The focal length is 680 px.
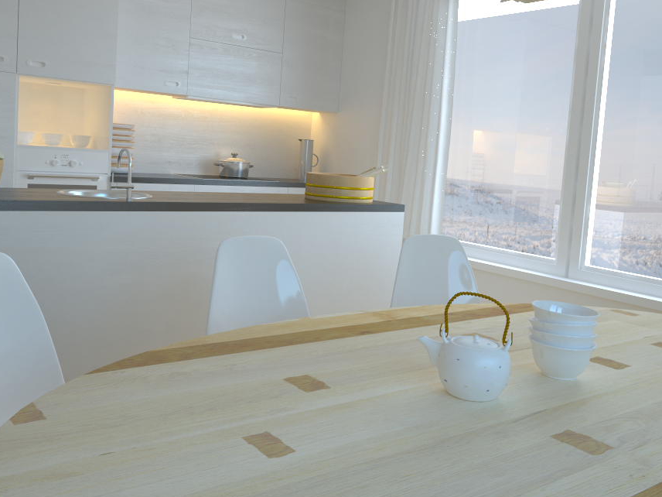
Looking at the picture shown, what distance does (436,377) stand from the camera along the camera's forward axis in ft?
5.00

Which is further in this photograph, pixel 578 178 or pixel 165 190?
pixel 165 190

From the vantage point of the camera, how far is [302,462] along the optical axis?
107 cm

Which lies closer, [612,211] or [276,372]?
[276,372]

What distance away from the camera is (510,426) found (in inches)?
49.9

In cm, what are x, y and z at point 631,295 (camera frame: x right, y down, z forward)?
(164, 25, 373)

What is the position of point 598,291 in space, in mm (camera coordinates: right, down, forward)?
(1517, 243, 3883)

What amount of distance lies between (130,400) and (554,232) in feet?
11.4

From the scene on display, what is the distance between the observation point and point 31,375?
1.81 meters

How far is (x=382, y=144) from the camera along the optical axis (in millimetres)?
5290

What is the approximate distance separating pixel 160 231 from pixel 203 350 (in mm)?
1382

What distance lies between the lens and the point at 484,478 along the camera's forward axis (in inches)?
41.8

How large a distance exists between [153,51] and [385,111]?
1770 mm

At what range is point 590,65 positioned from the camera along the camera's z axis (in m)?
3.97

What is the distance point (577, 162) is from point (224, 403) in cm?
337

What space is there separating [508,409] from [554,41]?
343 centimetres

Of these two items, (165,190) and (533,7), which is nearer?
(533,7)

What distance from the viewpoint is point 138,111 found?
17.0ft

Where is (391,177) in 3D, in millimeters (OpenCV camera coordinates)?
(463, -540, 5186)

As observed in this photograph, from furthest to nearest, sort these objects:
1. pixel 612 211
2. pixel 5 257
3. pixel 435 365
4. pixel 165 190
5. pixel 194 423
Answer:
pixel 165 190
pixel 612 211
pixel 5 257
pixel 435 365
pixel 194 423

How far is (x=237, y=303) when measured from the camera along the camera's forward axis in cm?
231

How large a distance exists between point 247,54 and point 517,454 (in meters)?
4.57

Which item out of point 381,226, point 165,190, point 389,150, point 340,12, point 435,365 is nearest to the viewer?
point 435,365
